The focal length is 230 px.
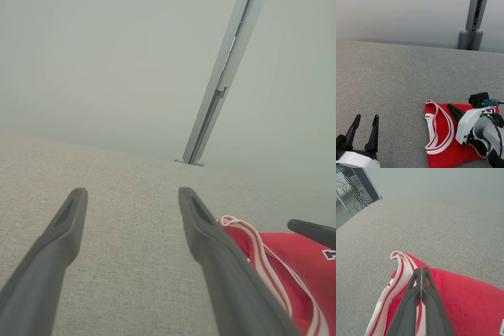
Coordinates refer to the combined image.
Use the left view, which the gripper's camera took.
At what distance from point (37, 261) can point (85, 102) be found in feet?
2.196

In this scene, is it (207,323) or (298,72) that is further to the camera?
(298,72)

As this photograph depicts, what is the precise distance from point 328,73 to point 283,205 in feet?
1.714

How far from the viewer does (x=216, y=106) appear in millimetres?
734

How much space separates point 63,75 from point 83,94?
76 mm

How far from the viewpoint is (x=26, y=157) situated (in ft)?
1.166

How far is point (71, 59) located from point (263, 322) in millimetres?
688

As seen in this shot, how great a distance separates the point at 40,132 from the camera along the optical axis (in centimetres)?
68.2

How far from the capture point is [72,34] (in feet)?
1.823

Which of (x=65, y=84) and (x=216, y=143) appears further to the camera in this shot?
(x=216, y=143)

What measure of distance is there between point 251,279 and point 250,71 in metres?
0.735

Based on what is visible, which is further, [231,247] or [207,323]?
[207,323]

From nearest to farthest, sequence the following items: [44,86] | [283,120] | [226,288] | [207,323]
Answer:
[226,288], [207,323], [44,86], [283,120]

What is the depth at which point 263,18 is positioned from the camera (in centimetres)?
61.9

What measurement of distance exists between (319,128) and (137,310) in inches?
33.49

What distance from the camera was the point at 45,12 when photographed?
0.515 metres

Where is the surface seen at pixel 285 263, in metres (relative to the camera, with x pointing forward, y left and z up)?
(0.272, -0.128, -0.104)

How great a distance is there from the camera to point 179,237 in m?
0.286

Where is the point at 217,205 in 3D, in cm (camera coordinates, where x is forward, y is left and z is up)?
(37.1, -7.4, -5.8)

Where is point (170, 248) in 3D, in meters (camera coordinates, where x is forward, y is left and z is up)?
(0.269, -0.002, -0.092)

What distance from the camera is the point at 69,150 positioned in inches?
16.32

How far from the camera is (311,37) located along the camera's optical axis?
25.96 inches

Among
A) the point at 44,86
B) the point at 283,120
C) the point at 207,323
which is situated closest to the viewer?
the point at 207,323
